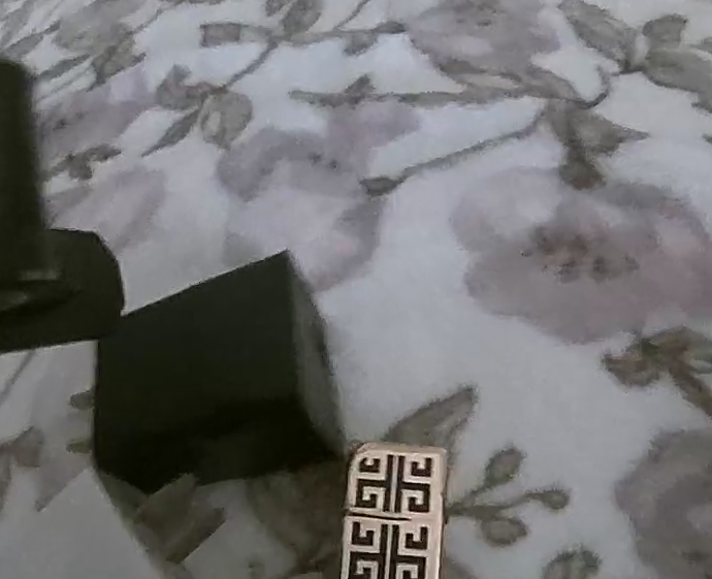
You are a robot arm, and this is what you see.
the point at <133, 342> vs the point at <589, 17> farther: The point at <589, 17>
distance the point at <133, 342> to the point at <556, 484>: 0.101 meters
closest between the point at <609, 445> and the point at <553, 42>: The point at <609, 445>
